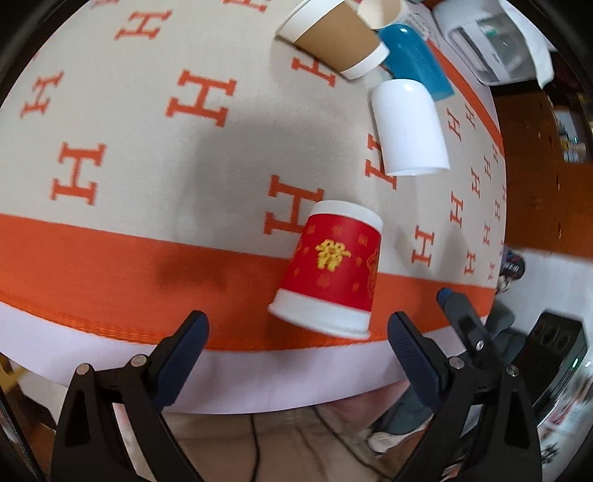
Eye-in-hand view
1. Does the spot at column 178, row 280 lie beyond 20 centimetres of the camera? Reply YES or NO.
NO
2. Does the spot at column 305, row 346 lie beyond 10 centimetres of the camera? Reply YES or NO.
YES
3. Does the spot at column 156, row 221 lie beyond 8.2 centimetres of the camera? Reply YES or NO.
YES
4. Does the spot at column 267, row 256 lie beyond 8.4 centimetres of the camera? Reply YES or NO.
YES
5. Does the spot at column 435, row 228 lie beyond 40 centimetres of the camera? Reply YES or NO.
NO
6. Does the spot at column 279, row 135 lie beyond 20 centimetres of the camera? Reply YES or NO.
NO
